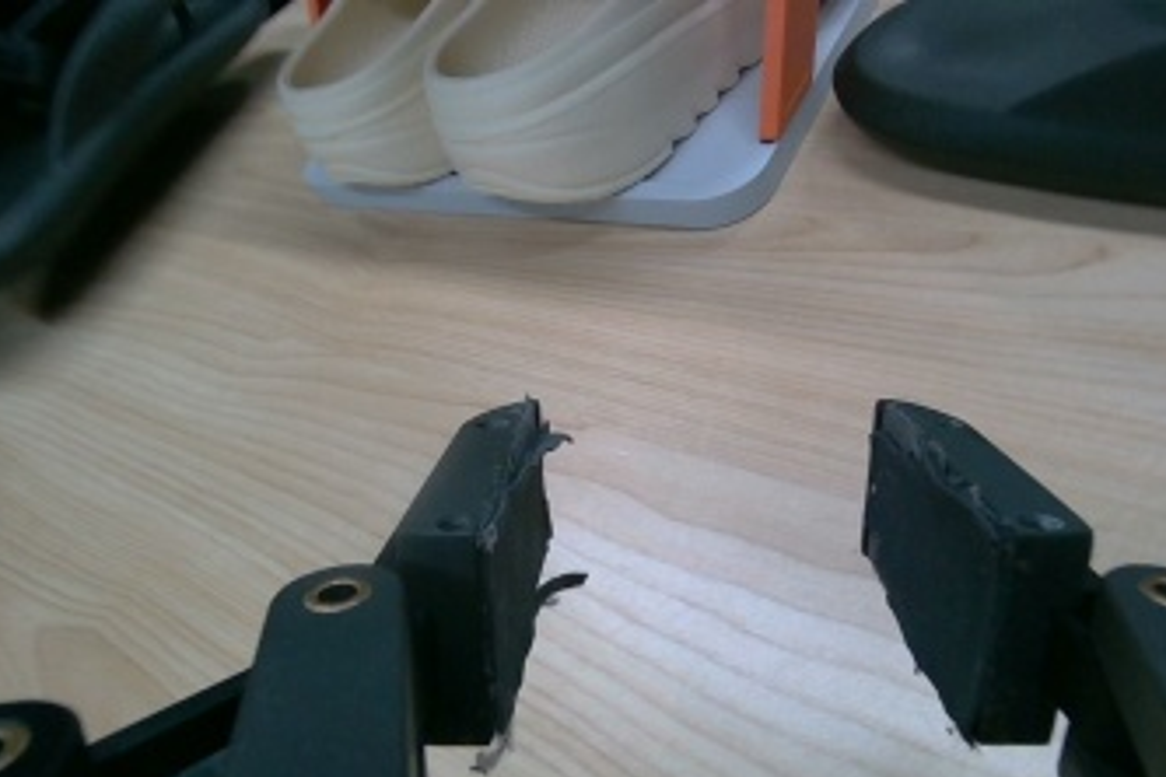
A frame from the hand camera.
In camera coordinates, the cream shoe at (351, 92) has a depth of 286 millimetres.
